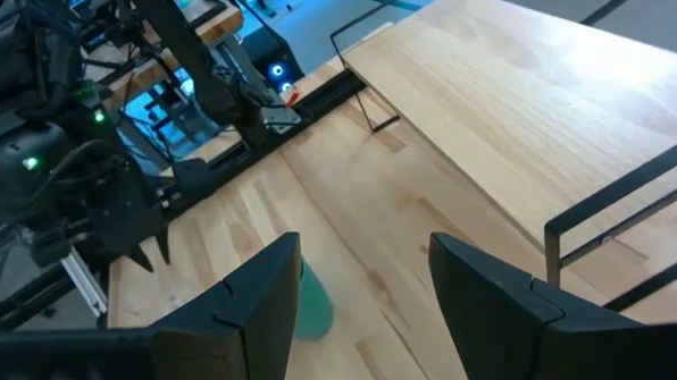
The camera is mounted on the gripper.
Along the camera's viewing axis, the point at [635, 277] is 34cm out.
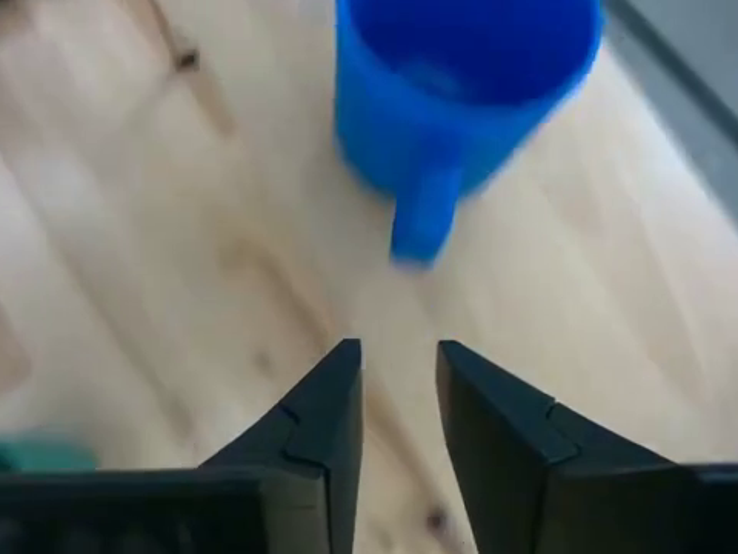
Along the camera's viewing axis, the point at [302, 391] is 8cm out.
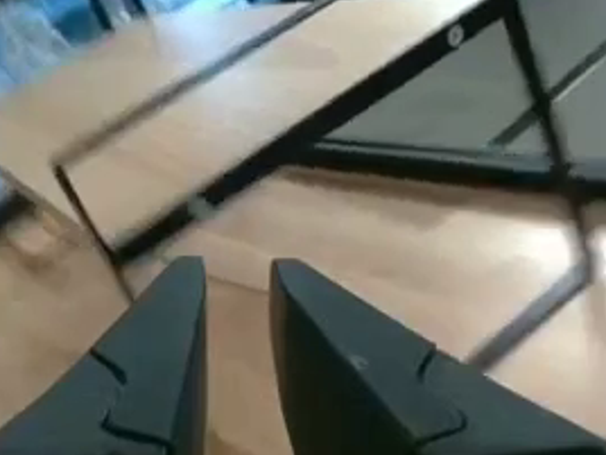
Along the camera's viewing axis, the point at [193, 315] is 8cm out.
